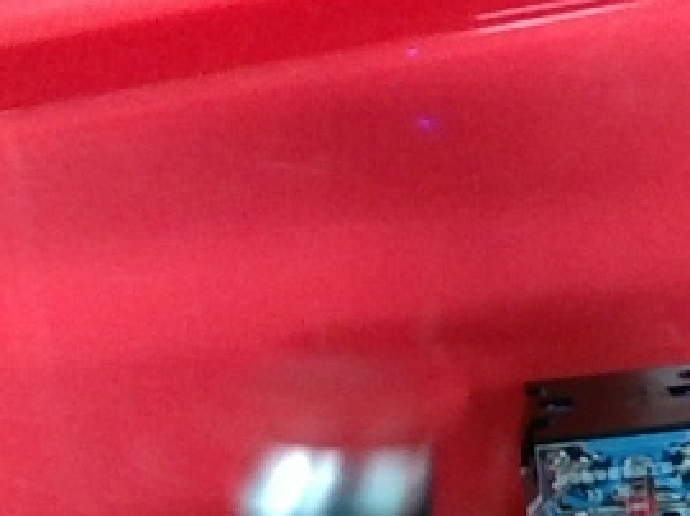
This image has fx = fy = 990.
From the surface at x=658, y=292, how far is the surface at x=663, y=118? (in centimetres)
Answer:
I get 3.1 centimetres.
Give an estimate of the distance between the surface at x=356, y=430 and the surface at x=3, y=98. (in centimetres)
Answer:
Roughly 8.6 centimetres.
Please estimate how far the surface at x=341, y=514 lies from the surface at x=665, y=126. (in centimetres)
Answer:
About 8.5 centimetres apart.
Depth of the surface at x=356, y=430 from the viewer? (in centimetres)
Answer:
Looks like 18.9 centimetres.
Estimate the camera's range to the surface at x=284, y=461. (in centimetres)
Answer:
Approximately 18.1 centimetres.
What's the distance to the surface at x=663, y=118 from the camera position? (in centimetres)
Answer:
The surface at x=663, y=118 sits about 16.7 centimetres away.
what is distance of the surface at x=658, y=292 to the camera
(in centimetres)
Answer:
The depth is 17.6 centimetres.
